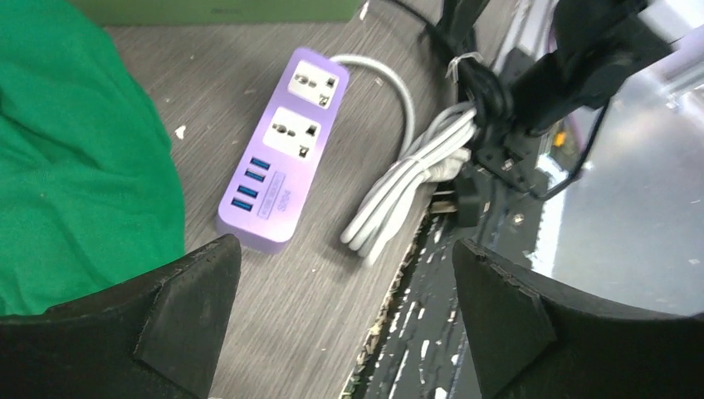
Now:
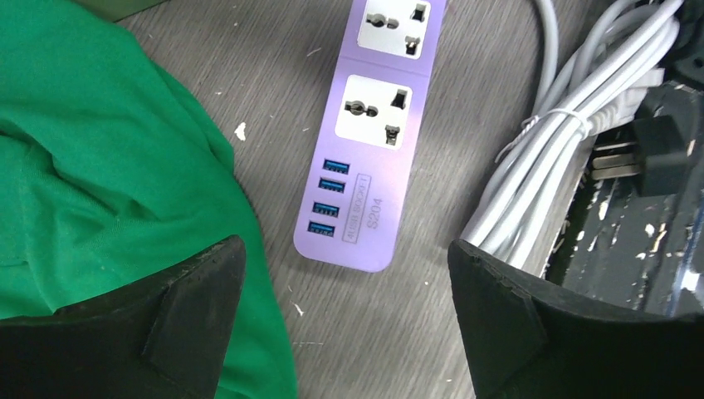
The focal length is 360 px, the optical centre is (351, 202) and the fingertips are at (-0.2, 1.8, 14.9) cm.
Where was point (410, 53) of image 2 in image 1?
[321, 105]
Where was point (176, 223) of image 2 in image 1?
[120, 177]
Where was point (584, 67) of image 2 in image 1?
[427, 140]
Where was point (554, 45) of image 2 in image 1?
[412, 126]
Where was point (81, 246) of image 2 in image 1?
[25, 174]
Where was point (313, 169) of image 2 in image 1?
[242, 162]
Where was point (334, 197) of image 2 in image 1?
[255, 184]
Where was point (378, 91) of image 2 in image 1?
[297, 122]
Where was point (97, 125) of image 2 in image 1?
[68, 85]
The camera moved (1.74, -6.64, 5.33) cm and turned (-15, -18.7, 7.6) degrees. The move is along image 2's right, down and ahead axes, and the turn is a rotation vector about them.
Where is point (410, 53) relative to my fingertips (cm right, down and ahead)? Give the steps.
In image 1: (321, 105)
Lens distortion: small
Corrected for the turn = (321, 105) rotated by (15, 18.7, -7.6) degrees = (423, -13)
Shift in y = -13 − 53 = -66 px
Pixels from centre = -13 − 202 = -215 px
Depth = (focal length × move down − pixels from centre × move ahead) / shift = (360 × (-6.64) − (-215) × 5.33) / (-66) = (-2390.4 − (-1145.95)) / (-66) = -1244.45 / (-66) = 18.9 cm
Right of the camera = (x − centre x) × depth / focal length = (410 − 351) × 18.9 / 360 = 3.1 cm
Down from the camera = (y − centre y) × depth / focal length = (53 − 202) × 18.9 / 360 = -7.8 cm
Offset = (right, down, depth) − fingertips = (3.1, -7.8, 18.9) − (-0.2, 1.8, 14.9) = (3.3, -9.6, 4.0) cm
Between the fingers? no
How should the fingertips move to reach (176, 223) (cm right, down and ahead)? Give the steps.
In image 1: (120, 177)
Lens distortion: small
Corrected for the turn = (120, 177) rotated by (15, 18.7, -7.6) degrees = (249, 109)
Shift in y = 109 − 223 = -114 px
Pixels from centre = 109 − 202 = -93 px
Depth = (focal length × move down − pixels from centre × move ahead) / shift = (360 × (-6.64) − (-93) × 5.33) / (-114) = (-2390.4 − (-495.69)) / (-114) = -1894.71 / (-114) = 16.6 cm
Right of the camera = (x − centre x) × depth / focal length = (176 − 351) × 16.6 / 360 = -8.1 cm
Down from the camera = (y − centre y) × depth / focal length = (223 − 202) × 16.6 / 360 = 1.0 cm
Offset = (right, down, depth) − fingertips = (-8.1, 1.0, 16.6) − (-0.2, 1.8, 14.9) = (-7.9, -0.8, 1.7) cm
Between the fingers? no
